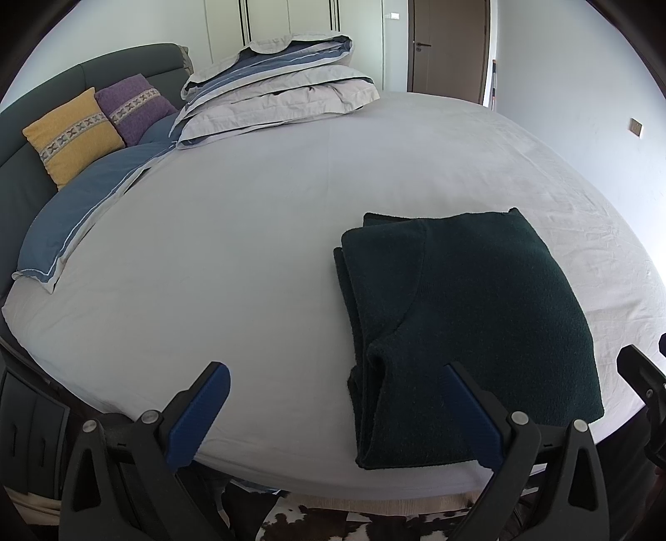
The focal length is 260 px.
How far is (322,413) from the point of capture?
0.557 feet

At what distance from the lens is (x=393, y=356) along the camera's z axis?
0.495 ft

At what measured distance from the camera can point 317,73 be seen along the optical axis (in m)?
0.568

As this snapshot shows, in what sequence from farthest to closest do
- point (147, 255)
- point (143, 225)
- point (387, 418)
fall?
point (143, 225), point (147, 255), point (387, 418)

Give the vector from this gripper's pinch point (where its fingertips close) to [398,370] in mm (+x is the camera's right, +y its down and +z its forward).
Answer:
(40, 17, 15)

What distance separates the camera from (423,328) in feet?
0.562

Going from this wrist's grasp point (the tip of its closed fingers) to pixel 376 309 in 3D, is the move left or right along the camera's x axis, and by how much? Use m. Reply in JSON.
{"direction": "right", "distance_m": 0.033}

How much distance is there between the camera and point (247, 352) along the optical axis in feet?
0.666

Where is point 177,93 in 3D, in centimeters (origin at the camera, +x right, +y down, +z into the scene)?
(-87.0, -107.2, 91.7)

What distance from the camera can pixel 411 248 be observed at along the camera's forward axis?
235mm

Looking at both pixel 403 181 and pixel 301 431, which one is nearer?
pixel 301 431

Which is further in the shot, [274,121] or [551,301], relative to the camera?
[274,121]

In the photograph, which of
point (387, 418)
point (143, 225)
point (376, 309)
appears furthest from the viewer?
point (143, 225)

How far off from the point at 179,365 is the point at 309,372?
0.120 meters

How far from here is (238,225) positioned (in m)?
0.318

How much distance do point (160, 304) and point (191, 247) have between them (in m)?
0.091

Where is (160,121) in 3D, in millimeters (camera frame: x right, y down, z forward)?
(-753, -715, 750)

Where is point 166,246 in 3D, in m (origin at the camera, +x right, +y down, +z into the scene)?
(-0.236, -0.055, 0.305)

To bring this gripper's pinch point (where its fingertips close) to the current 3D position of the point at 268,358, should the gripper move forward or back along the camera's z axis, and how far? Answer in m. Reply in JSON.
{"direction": "forward", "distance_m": 0.069}

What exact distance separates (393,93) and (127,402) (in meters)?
1.433

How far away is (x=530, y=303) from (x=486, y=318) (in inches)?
2.04

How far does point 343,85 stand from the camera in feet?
1.914

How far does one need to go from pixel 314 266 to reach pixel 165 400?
0.197 metres

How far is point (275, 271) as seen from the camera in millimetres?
260

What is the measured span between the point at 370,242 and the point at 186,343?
20.2cm

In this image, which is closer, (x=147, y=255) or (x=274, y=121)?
(x=147, y=255)

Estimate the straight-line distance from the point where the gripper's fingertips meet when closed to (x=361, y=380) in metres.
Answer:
0.049
